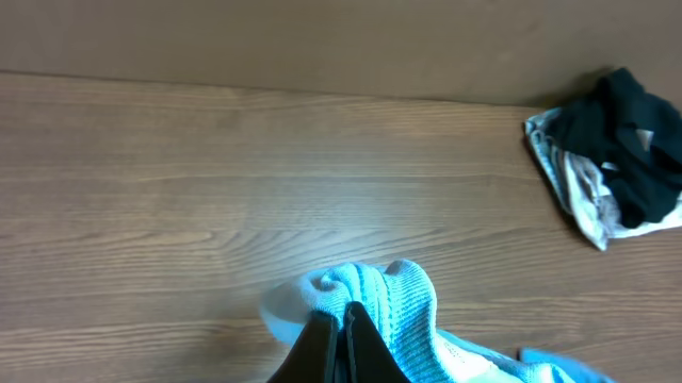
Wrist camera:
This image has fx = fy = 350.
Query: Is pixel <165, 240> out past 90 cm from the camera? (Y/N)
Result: N
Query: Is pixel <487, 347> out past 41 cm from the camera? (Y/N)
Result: Y
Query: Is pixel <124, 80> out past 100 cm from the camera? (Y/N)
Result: N
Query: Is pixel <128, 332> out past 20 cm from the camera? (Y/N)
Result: Y
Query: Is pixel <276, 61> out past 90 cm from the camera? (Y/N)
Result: N
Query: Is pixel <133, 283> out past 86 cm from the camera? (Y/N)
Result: N
